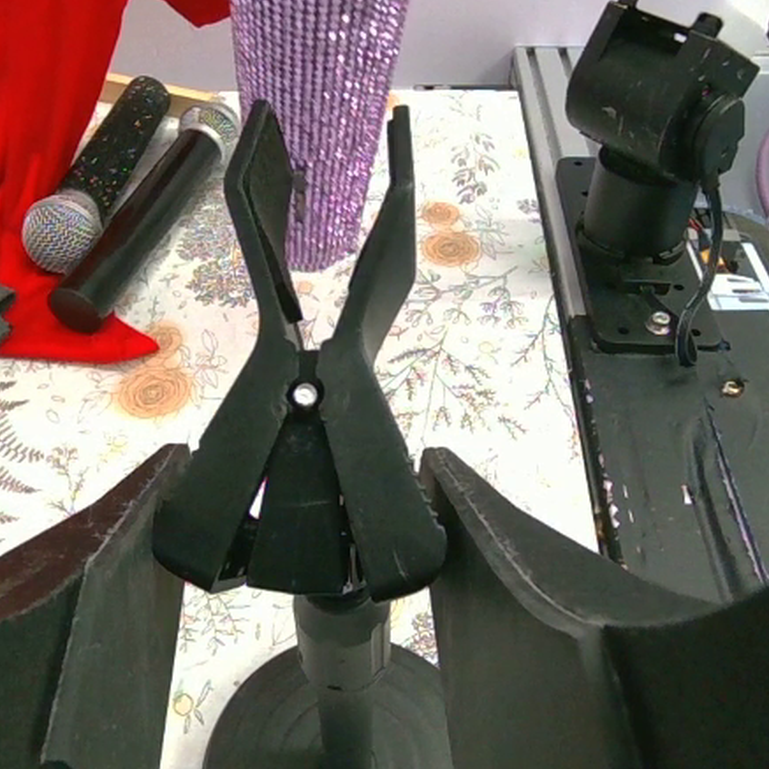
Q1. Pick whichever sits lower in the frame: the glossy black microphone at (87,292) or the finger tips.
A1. The finger tips

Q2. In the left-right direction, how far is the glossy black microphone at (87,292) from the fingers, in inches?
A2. Left 5.4 in

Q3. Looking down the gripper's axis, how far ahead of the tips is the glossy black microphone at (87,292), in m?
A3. 0.235 m

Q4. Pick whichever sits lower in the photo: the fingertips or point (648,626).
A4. Point (648,626)

